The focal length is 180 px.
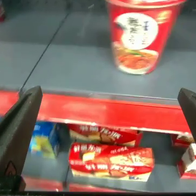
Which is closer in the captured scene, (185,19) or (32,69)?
(32,69)

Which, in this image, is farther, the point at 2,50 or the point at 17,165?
the point at 2,50

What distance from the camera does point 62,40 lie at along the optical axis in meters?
0.362

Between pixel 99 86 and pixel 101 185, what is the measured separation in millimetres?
403

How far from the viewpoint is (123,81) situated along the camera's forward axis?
0.890ft

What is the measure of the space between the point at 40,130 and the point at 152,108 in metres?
0.396

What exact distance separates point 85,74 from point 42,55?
0.101 m

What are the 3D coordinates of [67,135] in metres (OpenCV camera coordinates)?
(-0.113, 0.135, 0.656)

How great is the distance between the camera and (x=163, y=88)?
0.847ft

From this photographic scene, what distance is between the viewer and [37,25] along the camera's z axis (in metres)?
0.407

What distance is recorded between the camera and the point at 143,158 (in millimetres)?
490

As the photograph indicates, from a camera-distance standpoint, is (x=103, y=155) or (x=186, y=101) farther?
(x=103, y=155)

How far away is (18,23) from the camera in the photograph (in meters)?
0.417

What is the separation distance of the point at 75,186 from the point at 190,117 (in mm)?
534

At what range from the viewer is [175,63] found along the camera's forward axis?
30.1 cm

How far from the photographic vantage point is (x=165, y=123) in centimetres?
25.0

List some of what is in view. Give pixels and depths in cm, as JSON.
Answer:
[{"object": "red noodle cup", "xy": [143, 32], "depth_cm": 23.0}]

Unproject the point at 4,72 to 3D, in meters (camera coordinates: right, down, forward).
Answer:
(-0.155, -0.042, 0.295)
